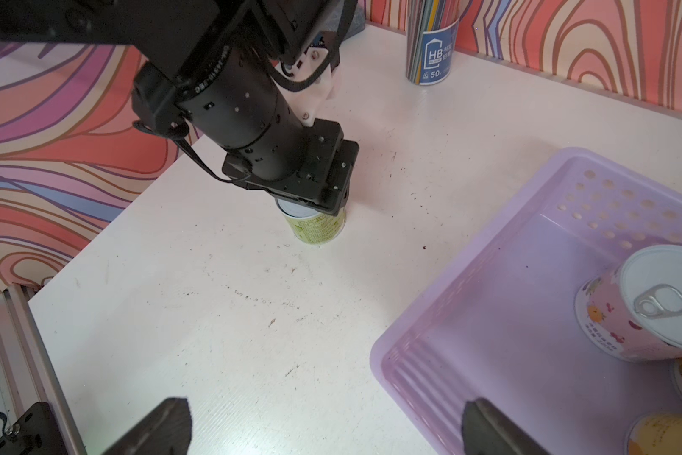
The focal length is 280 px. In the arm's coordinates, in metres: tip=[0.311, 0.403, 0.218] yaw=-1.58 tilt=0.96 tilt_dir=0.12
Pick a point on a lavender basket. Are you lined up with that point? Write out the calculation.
Lavender basket: at (382, 351)
Going straight down, the gripper lands at: (372, 415)
Offset right in the picture ≈ 0.016 m
Offset up in the picture ≈ 0.040 m
Picture right, in the arm's axes = (cos(yaw), sin(yaw)) = (cos(-1.58), sin(-1.58)) = (-0.009, -1.000)
Picture up, in the arm's axes = (-sin(yaw), cos(yaw)) = (1.000, -0.009)
Move = offset right × picture right + offset up × picture up = 0.016 × (-0.009, -1.000) + 0.040 × (1.000, -0.009) = (0.040, -0.016) m
Target = tip + move = (0.311, 0.403) + (0.040, -0.016) = (0.351, 0.387) m
Length of the move = √(0.040² + (-0.016)²) = 0.043 m
Lined up (within 0.02 m)? 0.043 ≥ 0.02, so no
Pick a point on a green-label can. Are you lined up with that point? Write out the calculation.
Green-label can: at (318, 228)
Going straight down, the gripper lands at: (372, 415)
Offset right in the picture ≈ -0.049 m
Offset up in the picture ≈ 0.179 m
Picture right, in the arm's axes = (cos(yaw), sin(yaw)) = (cos(-1.58), sin(-1.58)) = (-0.009, -1.000)
Picture up, in the arm's axes = (-sin(yaw), cos(yaw)) = (1.000, -0.009)
Move = offset right × picture right + offset up × picture up = -0.049 × (-0.009, -1.000) + 0.179 × (1.000, -0.009) = (0.179, 0.047) m
Target = tip + move = (0.311, 0.403) + (0.179, 0.047) = (0.490, 0.450) m
Length of the move = √(0.179² + 0.047²) = 0.185 m
Lined up (within 0.02 m)? 0.185 ≥ 0.02, so no
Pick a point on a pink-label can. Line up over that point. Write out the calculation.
Pink-label can: at (664, 303)
Going straight down, the gripper lands at: (372, 415)
Offset right in the picture ≈ 0.222 m
Offset up in the picture ≈ 0.069 m
Picture right, in the arm's axes = (cos(yaw), sin(yaw)) = (cos(-1.58), sin(-1.58)) = (-0.009, -1.000)
Picture up, in the arm's axes = (-sin(yaw), cos(yaw)) = (1.000, -0.009)
Move = offset right × picture right + offset up × picture up = 0.222 × (-0.009, -1.000) + 0.069 × (1.000, -0.009) = (0.067, -0.223) m
Target = tip + move = (0.311, 0.403) + (0.067, -0.223) = (0.378, 0.180) m
Length of the move = √(0.067² + (-0.223)²) = 0.233 m
Lined up already (within 0.02 m)? 0.233 ≥ 0.02, so no
